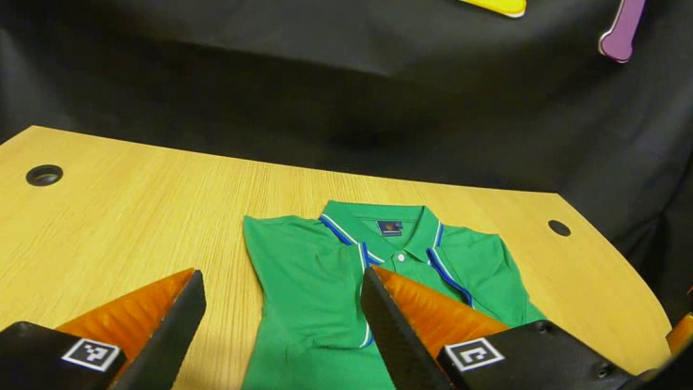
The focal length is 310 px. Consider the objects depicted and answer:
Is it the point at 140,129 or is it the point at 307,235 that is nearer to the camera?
the point at 307,235

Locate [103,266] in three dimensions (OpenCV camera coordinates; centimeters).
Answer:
(-21.0, 8.4, 20.1)

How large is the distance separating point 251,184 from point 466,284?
1.028 ft

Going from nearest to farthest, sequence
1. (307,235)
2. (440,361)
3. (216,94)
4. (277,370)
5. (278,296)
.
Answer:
(440,361), (277,370), (278,296), (307,235), (216,94)

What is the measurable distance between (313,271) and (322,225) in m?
0.080

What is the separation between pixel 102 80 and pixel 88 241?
0.310 m

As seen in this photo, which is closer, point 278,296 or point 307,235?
point 278,296

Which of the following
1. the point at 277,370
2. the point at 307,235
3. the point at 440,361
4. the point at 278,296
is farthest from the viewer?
the point at 307,235

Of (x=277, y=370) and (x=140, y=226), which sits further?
(x=140, y=226)

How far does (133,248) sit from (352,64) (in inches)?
15.27

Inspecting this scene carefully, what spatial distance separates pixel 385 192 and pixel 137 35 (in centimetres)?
46.7

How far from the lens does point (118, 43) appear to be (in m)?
0.294

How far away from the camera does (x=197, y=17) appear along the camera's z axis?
309 millimetres

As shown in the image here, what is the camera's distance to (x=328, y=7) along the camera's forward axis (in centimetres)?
34.4

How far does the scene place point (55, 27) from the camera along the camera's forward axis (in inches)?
9.02

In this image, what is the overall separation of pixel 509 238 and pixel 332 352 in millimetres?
351

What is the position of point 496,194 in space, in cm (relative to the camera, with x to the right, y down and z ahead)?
(30.1, 0.7, 55.3)

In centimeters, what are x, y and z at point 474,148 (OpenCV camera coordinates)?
(23.9, -8.7, 51.5)

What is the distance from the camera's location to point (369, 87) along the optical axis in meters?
0.424

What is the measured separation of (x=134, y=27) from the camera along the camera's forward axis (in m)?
0.287

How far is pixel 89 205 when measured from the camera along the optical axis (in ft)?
0.835

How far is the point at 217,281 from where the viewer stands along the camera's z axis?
0.807 feet

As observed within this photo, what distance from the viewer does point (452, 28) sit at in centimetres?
36.6
